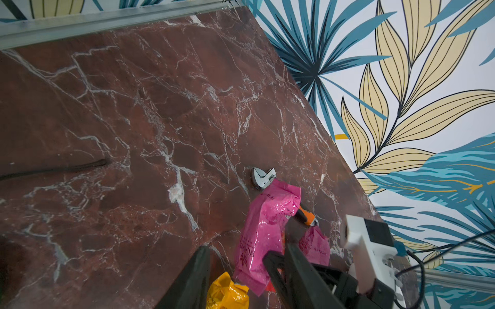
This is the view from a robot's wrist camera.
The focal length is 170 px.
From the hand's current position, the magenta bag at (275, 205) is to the right.
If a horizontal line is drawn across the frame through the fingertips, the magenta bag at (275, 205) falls above it.
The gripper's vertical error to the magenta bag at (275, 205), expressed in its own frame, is 5.2 cm down.
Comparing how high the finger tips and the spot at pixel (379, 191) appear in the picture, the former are lower.
